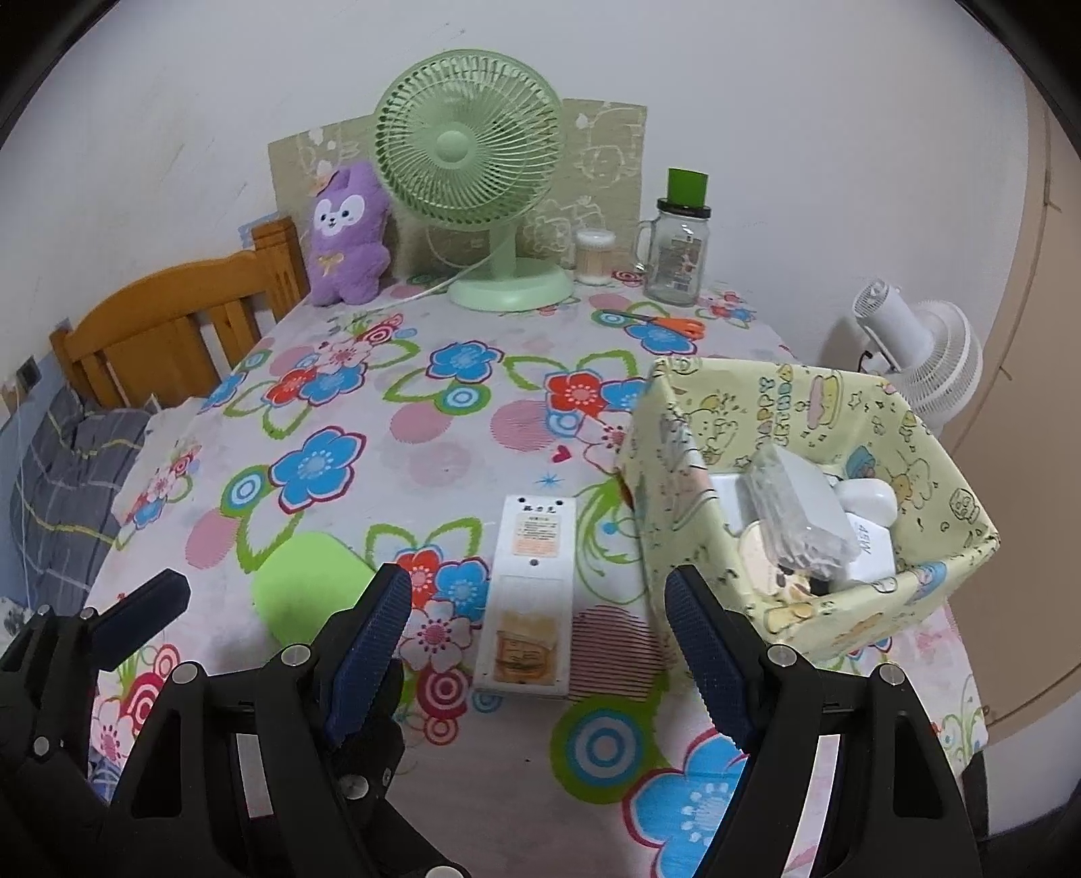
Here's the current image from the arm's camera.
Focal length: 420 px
[request] If the wrist camera were rolled a half turn about its viewing axis before the shot, which side of the purple plush would the white remote appear on, right or left?
[reply] left
[request] Leave the rightmost of the two items and take the other. Which one gets taken, the white remote or the purple plush?
[reply] the purple plush
